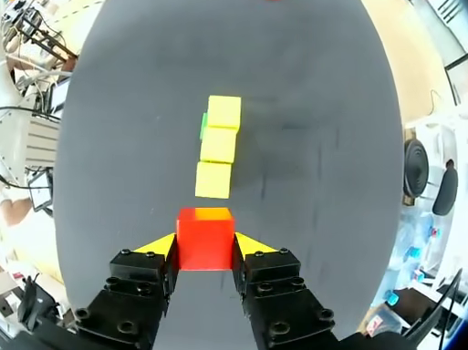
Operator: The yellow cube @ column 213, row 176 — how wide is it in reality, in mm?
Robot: 29 millimeters wide.
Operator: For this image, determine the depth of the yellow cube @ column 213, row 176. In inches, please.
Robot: Its depth is about 7 inches.
